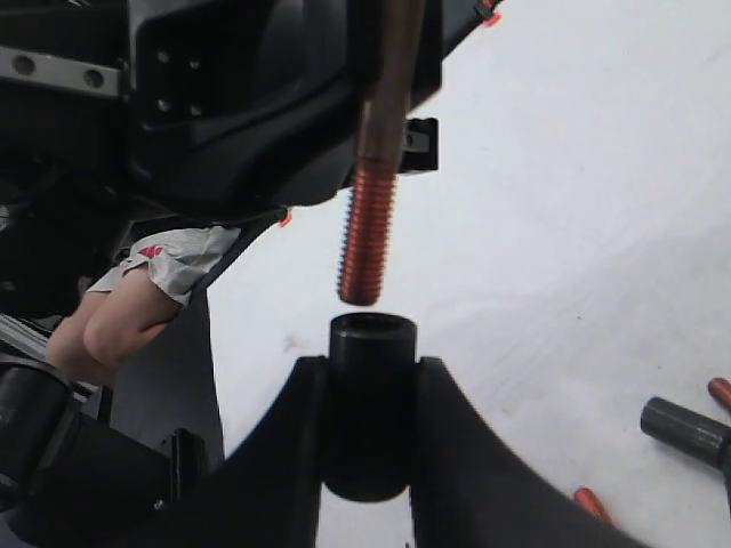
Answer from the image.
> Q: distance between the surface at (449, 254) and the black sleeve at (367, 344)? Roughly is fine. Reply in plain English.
About 33 cm.
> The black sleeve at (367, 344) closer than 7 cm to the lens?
No.
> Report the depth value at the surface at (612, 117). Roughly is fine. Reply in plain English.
That's 41 cm.
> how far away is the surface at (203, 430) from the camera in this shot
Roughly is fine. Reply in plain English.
49 cm from the camera.
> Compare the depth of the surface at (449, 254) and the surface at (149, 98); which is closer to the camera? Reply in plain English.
It's the surface at (149, 98).
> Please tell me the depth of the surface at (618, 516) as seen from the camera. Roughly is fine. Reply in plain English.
Depth: 24 cm.
